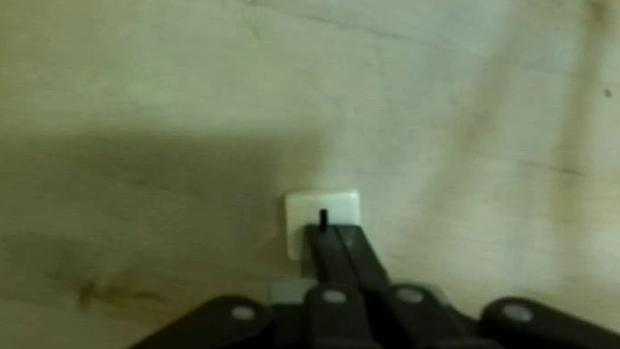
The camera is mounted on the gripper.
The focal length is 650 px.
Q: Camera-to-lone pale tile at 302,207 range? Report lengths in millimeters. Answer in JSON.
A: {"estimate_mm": 172}
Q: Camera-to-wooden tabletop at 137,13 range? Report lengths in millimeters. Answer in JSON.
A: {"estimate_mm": 148}
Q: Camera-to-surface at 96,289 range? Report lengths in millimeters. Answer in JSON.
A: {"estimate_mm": 175}
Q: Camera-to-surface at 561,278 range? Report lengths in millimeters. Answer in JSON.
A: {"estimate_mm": 191}
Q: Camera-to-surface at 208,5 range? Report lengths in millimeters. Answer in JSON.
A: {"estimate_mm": 149}
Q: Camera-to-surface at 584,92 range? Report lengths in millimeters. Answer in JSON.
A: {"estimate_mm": 170}
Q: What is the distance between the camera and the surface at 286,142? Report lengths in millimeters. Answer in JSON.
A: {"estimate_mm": 165}
